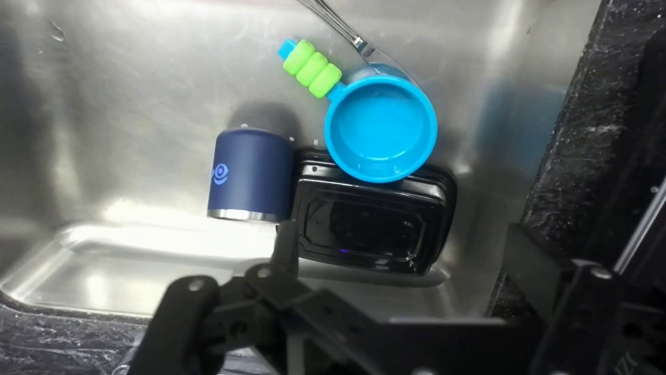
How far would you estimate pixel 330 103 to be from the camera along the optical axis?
44.2 centimetres

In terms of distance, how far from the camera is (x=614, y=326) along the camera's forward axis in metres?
0.087

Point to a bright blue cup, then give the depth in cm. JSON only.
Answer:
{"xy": [381, 129], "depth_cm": 44.7}

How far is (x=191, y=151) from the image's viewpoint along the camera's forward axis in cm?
47.5

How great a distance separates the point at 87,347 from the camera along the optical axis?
0.426 metres

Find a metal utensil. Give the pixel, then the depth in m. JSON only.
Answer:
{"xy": [333, 21], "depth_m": 0.391}

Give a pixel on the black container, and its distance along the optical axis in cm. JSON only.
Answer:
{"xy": [364, 224], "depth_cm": 44.6}

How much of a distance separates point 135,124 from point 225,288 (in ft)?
1.369

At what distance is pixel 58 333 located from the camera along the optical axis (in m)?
0.421

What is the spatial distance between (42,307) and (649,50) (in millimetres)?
599

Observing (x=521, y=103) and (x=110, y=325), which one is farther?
(x=110, y=325)

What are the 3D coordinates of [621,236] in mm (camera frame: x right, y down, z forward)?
(201, 33, 267)

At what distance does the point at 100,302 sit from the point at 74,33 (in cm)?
29.8

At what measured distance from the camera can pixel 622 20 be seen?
26.2cm

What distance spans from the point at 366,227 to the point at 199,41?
27.7 cm

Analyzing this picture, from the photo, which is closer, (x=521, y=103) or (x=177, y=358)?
(x=177, y=358)

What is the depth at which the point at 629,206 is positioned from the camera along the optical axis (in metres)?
0.264

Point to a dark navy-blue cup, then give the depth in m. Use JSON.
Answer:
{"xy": [252, 174], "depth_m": 0.393}

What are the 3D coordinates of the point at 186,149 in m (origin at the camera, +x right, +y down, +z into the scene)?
(-0.181, -0.049, 0.473)

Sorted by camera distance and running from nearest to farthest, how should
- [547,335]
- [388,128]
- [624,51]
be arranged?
1. [547,335]
2. [624,51]
3. [388,128]

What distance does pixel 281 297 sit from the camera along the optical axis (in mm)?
102
